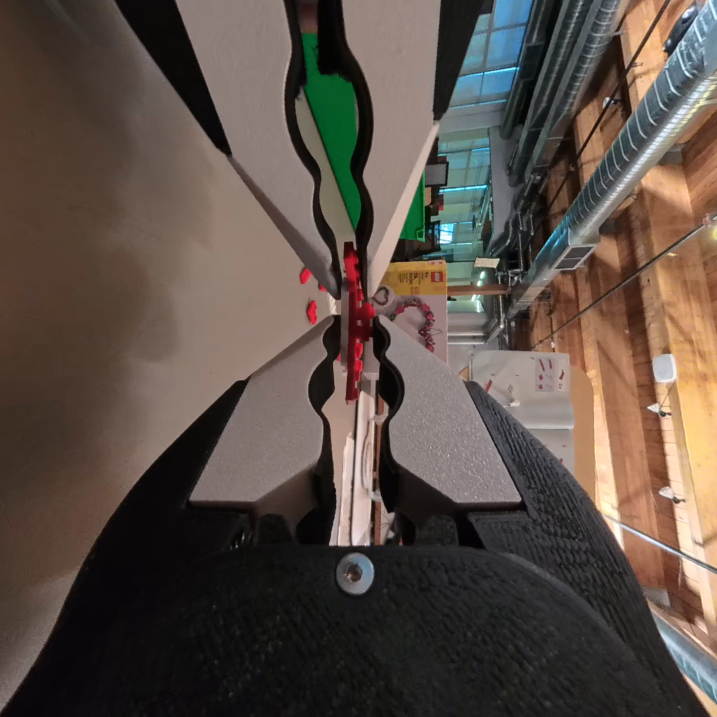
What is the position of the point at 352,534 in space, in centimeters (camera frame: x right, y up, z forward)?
(-0.9, -24.9, 47.0)

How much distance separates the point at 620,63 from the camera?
4.101 m

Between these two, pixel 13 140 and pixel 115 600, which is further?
pixel 13 140

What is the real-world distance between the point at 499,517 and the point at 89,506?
0.404 ft

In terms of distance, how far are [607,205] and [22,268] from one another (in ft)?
14.543

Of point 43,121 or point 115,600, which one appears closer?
point 115,600

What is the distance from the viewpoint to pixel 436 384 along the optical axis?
0.095 meters

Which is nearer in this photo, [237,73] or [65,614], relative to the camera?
[65,614]

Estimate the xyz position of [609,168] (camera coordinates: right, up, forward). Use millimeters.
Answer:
(2380, 1804, 3029)

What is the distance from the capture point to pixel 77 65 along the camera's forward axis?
0.098 meters

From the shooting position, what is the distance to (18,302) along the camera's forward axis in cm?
8.6

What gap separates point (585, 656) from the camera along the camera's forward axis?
4.3 centimetres

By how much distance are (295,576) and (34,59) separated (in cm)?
14.6

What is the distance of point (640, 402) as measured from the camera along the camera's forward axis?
3.956 m

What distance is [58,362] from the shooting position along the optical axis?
0.096m

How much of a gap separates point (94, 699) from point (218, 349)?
14.4 cm

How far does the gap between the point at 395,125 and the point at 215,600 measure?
0.115 m

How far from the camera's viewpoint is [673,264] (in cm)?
309.0

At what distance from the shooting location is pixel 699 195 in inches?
120.51

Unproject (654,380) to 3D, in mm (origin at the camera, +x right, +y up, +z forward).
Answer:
(3399, -251, 3757)
